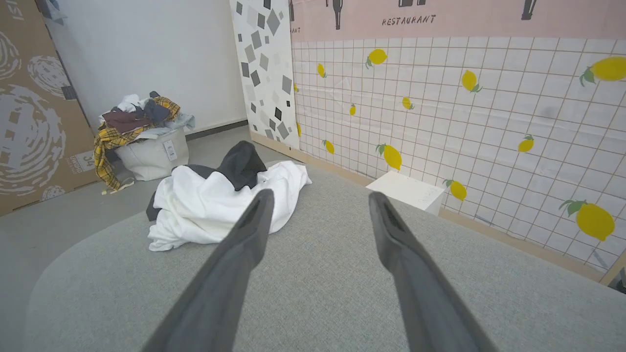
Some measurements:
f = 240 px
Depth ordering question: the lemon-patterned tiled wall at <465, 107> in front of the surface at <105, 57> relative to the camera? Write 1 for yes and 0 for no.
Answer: 1
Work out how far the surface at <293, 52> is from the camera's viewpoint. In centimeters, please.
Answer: 114.4 cm.
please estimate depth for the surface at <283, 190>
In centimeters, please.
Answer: 36.7 cm.
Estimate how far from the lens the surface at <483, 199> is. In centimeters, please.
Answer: 76.6 cm.
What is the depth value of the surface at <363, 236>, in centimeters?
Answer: 34.1 cm.
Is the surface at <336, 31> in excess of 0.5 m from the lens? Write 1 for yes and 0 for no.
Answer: 1
